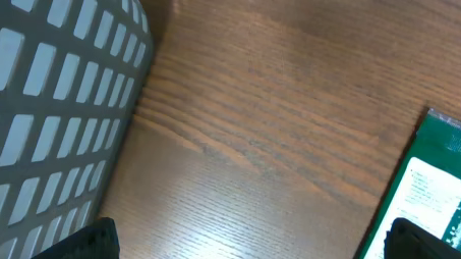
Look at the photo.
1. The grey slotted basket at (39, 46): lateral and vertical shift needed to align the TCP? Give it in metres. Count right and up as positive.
[-0.100, 0.035]
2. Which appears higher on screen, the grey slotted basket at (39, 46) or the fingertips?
the grey slotted basket at (39, 46)
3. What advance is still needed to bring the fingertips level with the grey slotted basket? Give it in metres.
0.084
